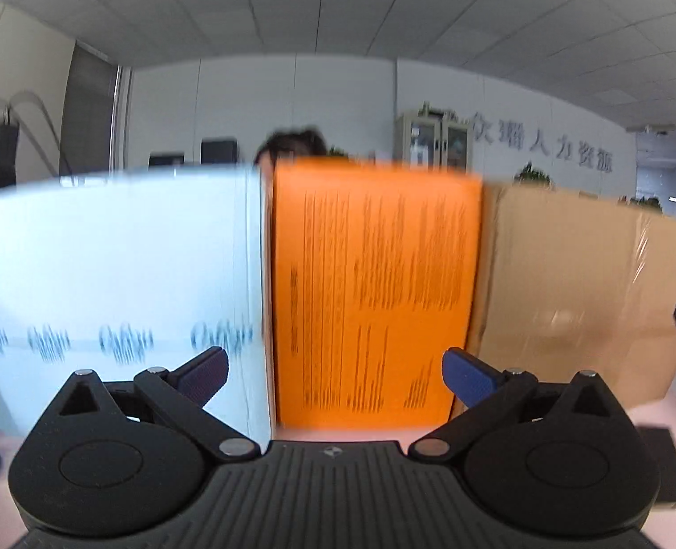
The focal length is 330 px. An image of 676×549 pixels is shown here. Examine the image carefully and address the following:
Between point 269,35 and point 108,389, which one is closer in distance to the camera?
point 108,389

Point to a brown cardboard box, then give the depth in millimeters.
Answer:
[573,292], 284 millimeters

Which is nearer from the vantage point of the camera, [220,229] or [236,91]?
[220,229]

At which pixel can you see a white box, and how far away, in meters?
(119,274), 0.229 meters

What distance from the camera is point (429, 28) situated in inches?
101.67

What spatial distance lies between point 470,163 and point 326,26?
2.267 m

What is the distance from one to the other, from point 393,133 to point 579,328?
3.900 m

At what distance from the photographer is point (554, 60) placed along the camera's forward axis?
2605mm

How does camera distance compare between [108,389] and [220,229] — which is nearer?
[108,389]

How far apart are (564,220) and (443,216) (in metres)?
0.128

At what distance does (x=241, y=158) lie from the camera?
365.7 centimetres

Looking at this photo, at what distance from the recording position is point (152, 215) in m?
0.227

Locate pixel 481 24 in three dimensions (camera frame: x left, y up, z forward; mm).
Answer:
(-1373, 2366, 2269)

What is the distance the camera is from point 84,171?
2600mm

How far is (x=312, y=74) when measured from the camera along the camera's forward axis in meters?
3.481

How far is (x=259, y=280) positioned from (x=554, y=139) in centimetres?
515.6

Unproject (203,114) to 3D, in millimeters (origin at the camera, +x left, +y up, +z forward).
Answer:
(1610, 1917, 3426)

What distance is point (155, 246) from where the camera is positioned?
23.4cm

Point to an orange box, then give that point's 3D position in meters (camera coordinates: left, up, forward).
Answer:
(373, 288), at (-0.035, -0.013, 0.323)

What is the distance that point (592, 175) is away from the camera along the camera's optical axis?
3.962 metres
